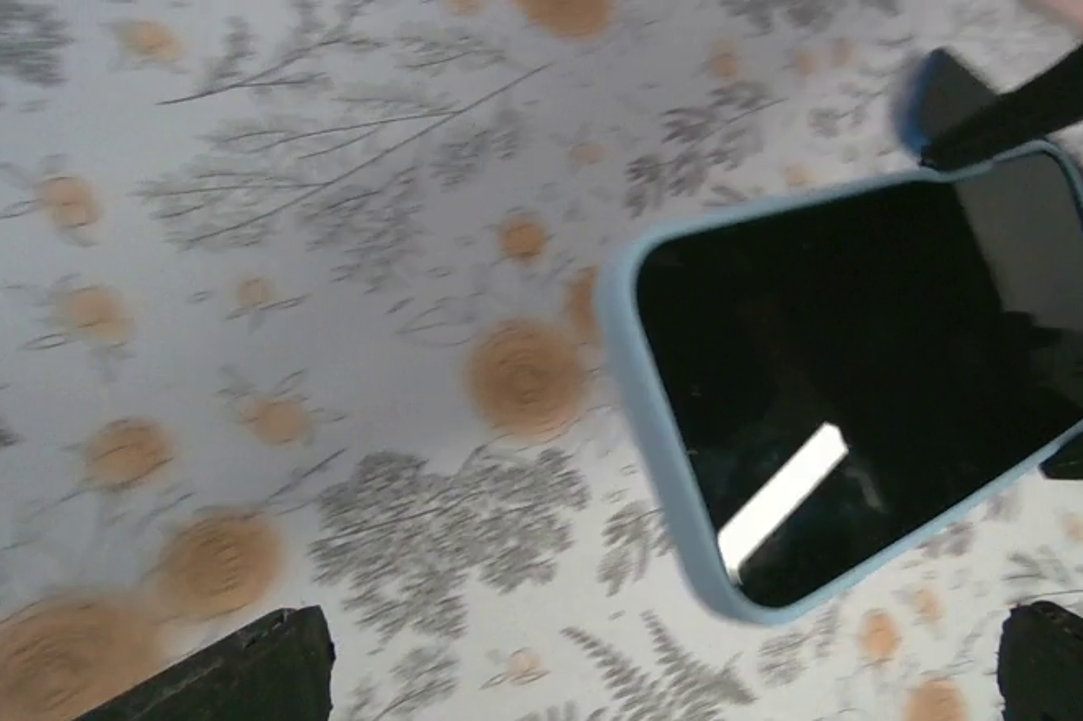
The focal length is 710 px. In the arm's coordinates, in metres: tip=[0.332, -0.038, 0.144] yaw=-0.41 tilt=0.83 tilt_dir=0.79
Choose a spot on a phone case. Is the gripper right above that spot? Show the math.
Phone case: pixel (613, 299)
Going straight down, the gripper lands at: (500, 636)
Error right in the image ≈ -0.005 m, after correcting for the viewing angle (in raw pixels, the point is right of the landing spot)
Error up in the image ≈ 0.054 m
Image right, in the arm's axes = (cos(yaw), sin(yaw)) = (cos(-0.41), sin(-0.41)) = (0.917, -0.399)
Image up, in the arm's axes = (-sin(yaw), cos(yaw)) = (0.399, 0.917)
Move = error right × image right + error up × image up = -0.005 × (0.917, -0.399) + 0.054 × (0.399, 0.917) = (0.017, 0.052) m
Target = tip + move = (0.332, -0.038) + (0.017, 0.052) = (0.349, 0.014) m
Length of the move = √(0.017² + 0.052²) = 0.055 m
Lined up (within 0.02 m)? 0.055 ≥ 0.02, so no
